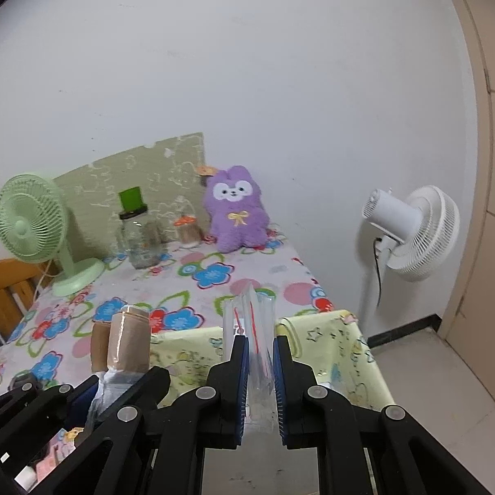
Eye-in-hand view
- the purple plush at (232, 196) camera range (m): 0.552
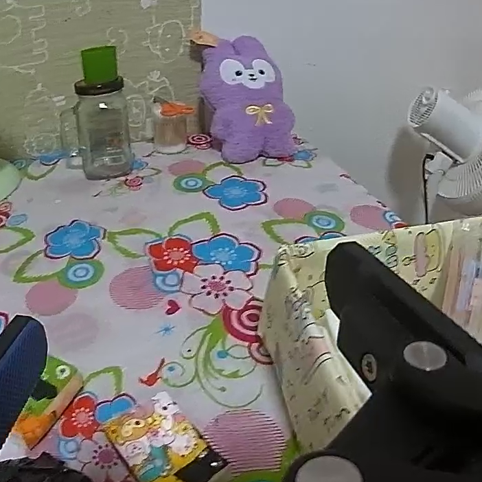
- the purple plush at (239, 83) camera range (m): 0.641
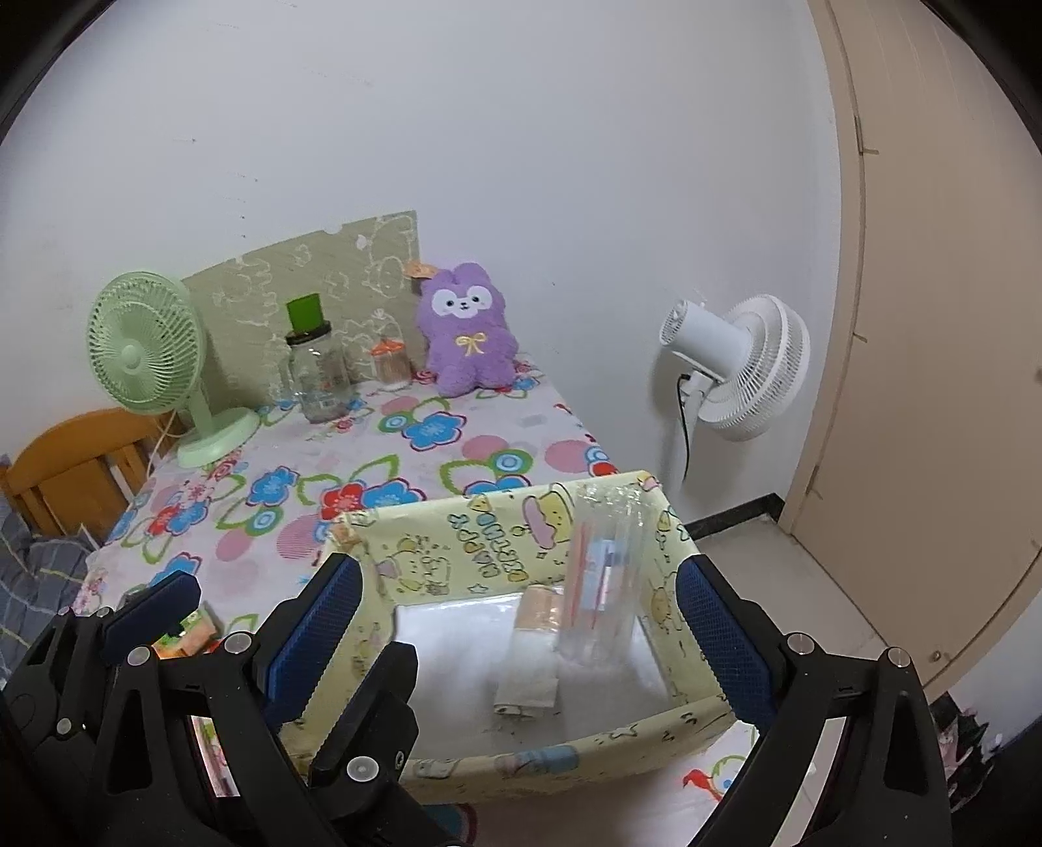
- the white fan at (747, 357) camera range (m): 0.608
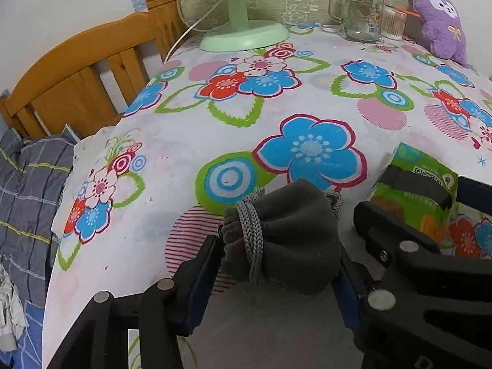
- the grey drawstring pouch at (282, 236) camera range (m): 0.095
